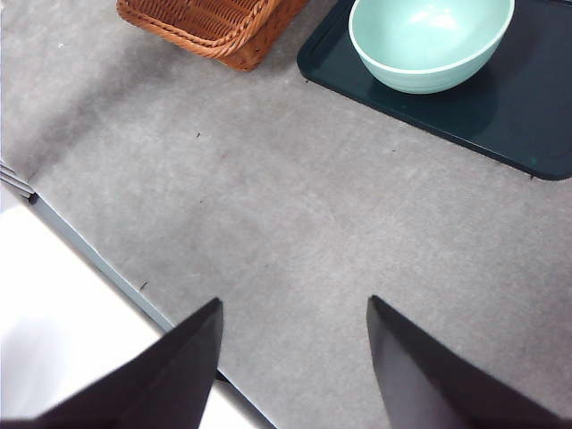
[INFO] tip-to-pale green bowl at (x=429, y=40) offset (inches; positive means right and up and forward): +4.8, +3.4, +11.4
[INFO] fingertip-to-woven basket at (x=215, y=25) displacement (inches; use signs: + is right and up and forward): -3.4, +4.1, +15.7
[INFO] the dark tray at (x=518, y=117) horizontal side vs hand: right
[INFO] wrist frame vert delta from the gripper axis to the dark tray at (x=518, y=117) (inches; use signs: + is up): +1.1
